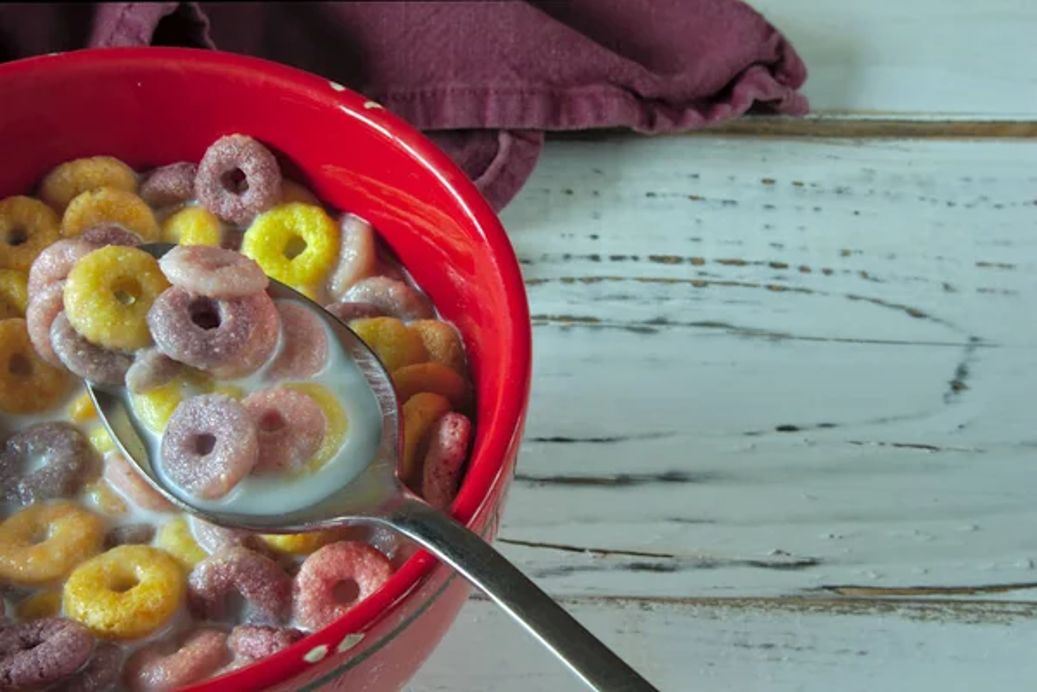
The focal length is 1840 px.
### If I'm looking through this camera, how far away is the cereal seen at (x=215, y=331)? I need it in cm. Answer in JSON.
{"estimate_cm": 24}

